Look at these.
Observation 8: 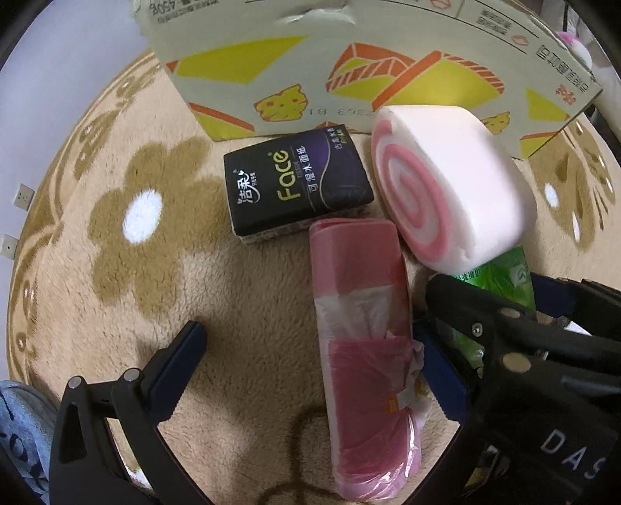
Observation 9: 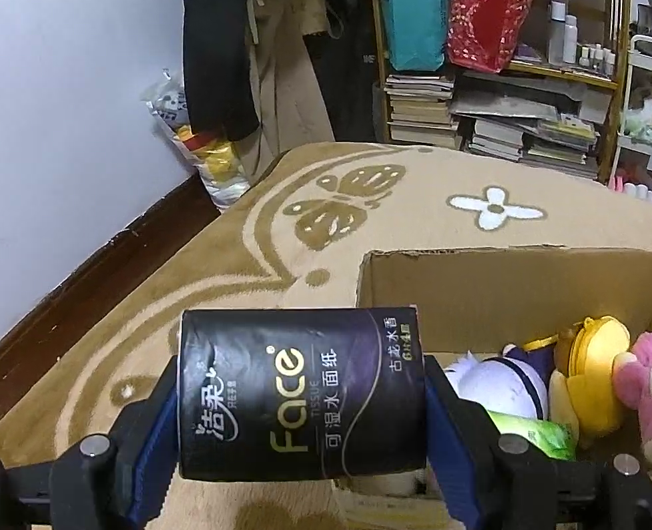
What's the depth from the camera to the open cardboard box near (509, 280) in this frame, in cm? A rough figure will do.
The open cardboard box near (509, 280) sits about 24 centimetres away.

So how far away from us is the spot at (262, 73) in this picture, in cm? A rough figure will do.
The depth is 103 centimetres.

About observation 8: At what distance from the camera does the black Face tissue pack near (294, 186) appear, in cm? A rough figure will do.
Approximately 10 centimetres.

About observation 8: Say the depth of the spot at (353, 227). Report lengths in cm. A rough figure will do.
9 centimetres.

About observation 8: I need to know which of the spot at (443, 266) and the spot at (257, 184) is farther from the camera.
That would be the spot at (257, 184).

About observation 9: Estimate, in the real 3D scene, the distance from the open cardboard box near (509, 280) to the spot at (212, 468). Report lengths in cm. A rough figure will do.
The distance is about 22 centimetres.

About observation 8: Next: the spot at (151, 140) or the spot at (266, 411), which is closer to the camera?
The spot at (266, 411).

